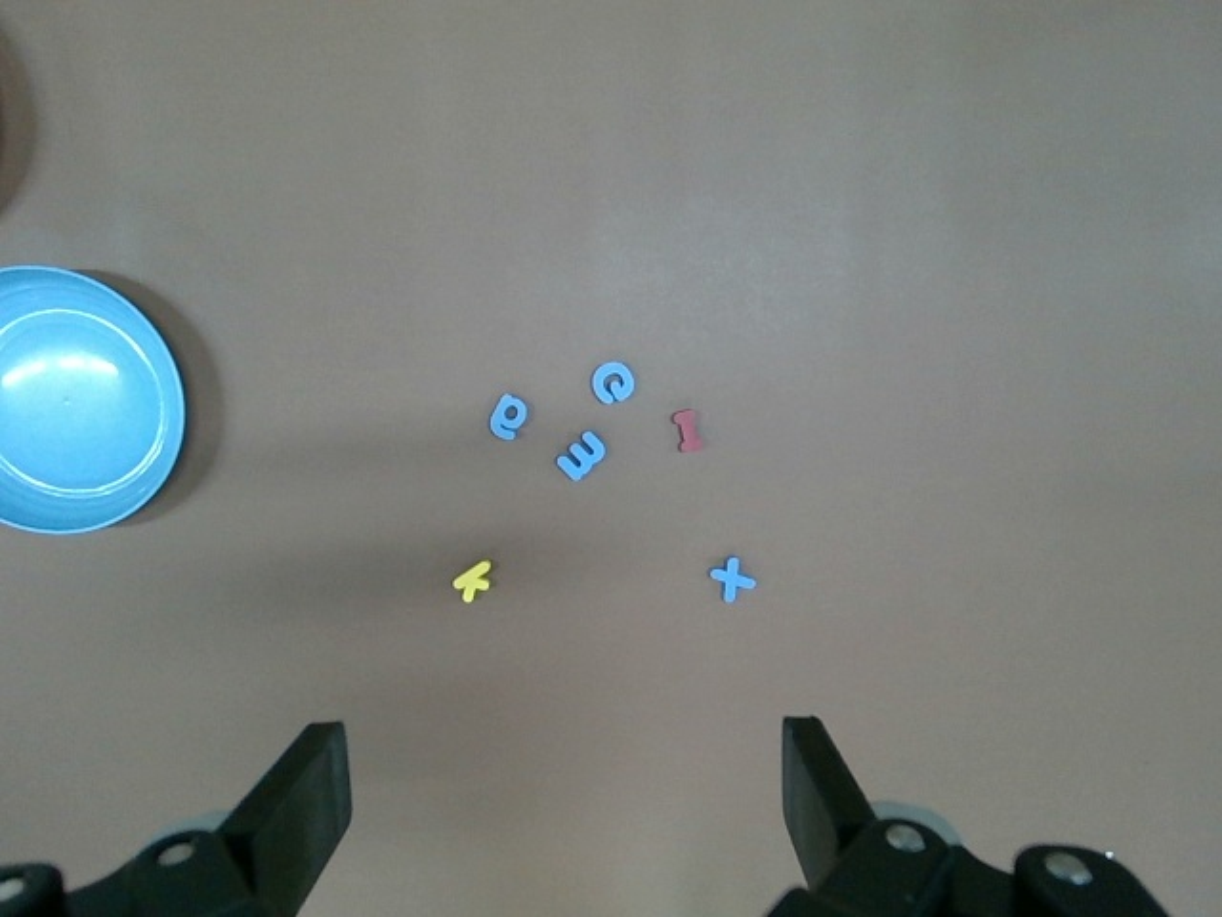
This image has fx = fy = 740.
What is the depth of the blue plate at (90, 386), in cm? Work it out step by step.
True size ≈ 18.8 cm
Opposite edges: (92, 279), (92, 530)
Size in pixels = 530 - 279 = 251 px
Depth = focal length × true size / size in pixels = 740 × 18.8 / 251 = 55.4 cm
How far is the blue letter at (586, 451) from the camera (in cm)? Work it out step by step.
True size ≈ 3.9 cm
Opposite edges: (564, 473), (600, 439)
Size in pixels = √((600 - 564)² + (473 - 439)²) = 50 px
Depth = focal length × true size / size in pixels = 740 × 3.9 / 50 = 57.7 cm
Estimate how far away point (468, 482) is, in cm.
58.4
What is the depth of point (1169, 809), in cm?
65.2
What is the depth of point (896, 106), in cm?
55.0
